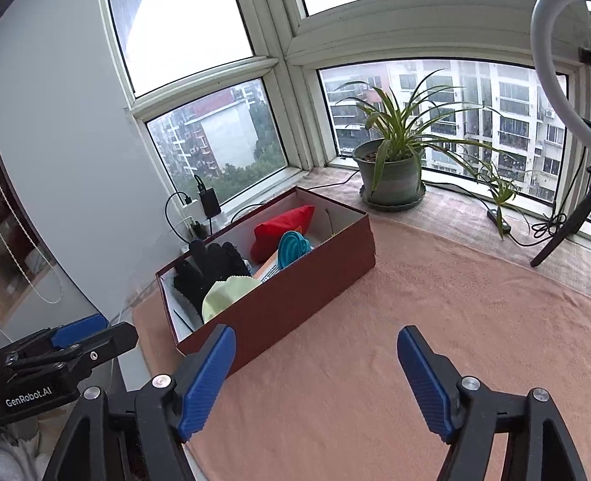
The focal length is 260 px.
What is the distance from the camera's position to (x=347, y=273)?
383 mm

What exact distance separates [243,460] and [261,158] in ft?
2.404

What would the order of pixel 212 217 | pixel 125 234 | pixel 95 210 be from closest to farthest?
pixel 95 210, pixel 125 234, pixel 212 217

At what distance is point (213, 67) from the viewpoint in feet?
1.843

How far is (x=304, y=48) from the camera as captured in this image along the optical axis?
554 millimetres

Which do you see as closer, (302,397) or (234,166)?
(302,397)

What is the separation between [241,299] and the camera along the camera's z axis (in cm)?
29.5

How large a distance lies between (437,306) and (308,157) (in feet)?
1.982

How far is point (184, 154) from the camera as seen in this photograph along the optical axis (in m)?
0.614

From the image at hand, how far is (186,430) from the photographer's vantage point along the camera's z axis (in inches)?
2.36

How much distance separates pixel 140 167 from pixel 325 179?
490mm

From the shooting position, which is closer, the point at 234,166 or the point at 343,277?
the point at 343,277

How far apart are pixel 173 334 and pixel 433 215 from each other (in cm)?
50.0

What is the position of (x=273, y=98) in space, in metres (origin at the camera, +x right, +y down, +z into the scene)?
(-0.071, -0.413, 0.694)

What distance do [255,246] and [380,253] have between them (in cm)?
22.0

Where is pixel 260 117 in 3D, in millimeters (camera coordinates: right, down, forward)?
(-106, -360, 713)

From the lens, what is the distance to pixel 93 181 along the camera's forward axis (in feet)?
1.384

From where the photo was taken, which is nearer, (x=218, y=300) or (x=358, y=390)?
(x=358, y=390)

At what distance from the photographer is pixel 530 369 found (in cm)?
19.4

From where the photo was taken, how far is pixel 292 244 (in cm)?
38.4

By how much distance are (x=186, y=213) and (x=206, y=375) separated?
0.561 meters

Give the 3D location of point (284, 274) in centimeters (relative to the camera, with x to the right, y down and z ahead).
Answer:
(-1.3, 4.0, 31.7)

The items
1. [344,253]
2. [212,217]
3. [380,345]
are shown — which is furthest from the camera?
[212,217]
